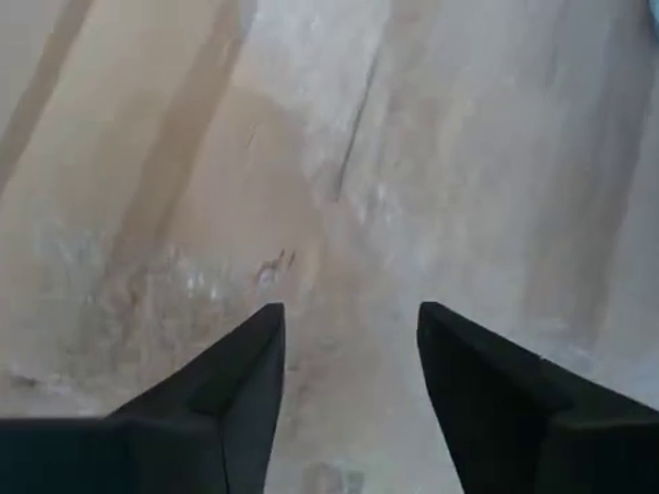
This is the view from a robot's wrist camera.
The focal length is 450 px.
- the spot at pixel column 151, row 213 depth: 13.0 centimetres.
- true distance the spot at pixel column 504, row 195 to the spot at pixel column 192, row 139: 12.0 centimetres.
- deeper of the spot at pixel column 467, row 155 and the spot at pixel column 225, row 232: The spot at pixel column 467, row 155.
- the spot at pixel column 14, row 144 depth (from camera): 11.8 centimetres.
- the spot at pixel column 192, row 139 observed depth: 13.6 centimetres.
